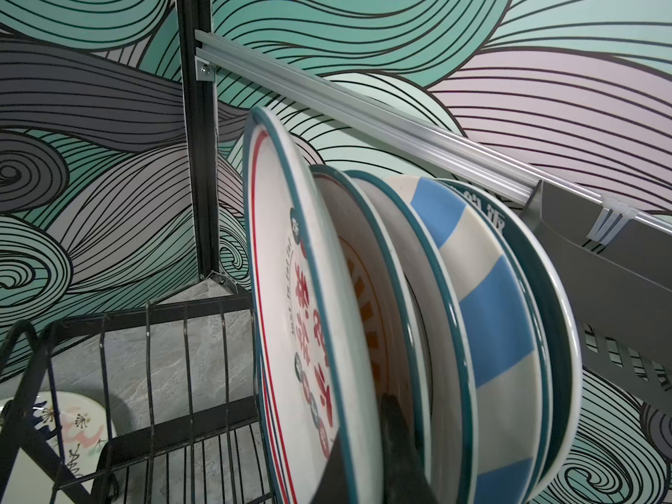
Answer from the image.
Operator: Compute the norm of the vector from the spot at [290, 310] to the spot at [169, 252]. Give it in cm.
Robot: 48.3 cm
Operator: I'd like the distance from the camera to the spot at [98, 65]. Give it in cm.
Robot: 38.2 cm
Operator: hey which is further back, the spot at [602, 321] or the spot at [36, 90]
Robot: the spot at [36, 90]
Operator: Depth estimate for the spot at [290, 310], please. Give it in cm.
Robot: 18.4 cm
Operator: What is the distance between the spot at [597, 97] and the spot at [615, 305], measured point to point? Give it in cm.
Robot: 18.6 cm
